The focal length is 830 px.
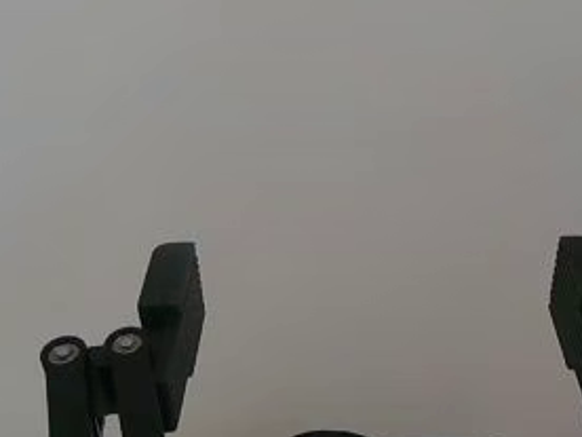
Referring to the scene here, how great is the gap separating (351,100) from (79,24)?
0.124 metres

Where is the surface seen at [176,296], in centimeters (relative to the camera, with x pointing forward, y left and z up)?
(16.8, 2.2, -1.5)

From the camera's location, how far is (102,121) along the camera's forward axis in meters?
0.367

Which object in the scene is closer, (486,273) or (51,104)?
(51,104)

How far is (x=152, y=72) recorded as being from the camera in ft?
1.196

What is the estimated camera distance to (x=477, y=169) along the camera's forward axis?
40.6 cm

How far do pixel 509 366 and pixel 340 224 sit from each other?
0.125m

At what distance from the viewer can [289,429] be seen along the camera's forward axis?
1.384ft

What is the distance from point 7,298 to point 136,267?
0.056 metres

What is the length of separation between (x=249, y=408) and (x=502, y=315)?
138 millimetres

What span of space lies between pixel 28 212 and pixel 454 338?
0.217m

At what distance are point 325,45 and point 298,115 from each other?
0.034 meters

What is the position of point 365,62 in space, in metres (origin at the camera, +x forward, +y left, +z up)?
(0.379, -0.035, 0.072)

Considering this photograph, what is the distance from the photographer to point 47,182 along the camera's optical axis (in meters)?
0.370

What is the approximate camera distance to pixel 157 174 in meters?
0.378

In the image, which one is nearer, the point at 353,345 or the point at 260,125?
the point at 260,125

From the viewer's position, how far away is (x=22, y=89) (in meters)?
0.357

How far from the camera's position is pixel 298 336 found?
412mm

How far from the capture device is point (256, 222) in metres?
0.393

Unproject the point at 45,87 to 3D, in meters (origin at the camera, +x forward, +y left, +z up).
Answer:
(0.358, 0.104, 0.056)

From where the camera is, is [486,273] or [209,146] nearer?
[209,146]
